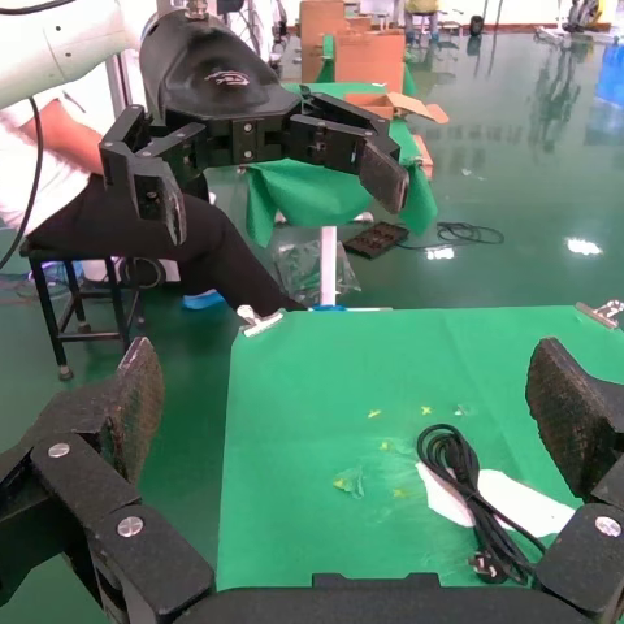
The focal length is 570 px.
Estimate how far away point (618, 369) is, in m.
0.789
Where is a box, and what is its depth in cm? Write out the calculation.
Location: (368, 51)
Endpoints: (336, 61), (403, 61)
Span in pixels = 403 - 336 = 67 px
Actual span: about 31.5 cm
Depth = focal length * actual span / span in pixels = 570 * 31.5 / 67 = 268.0 cm
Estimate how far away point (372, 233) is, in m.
2.597
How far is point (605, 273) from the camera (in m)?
2.286
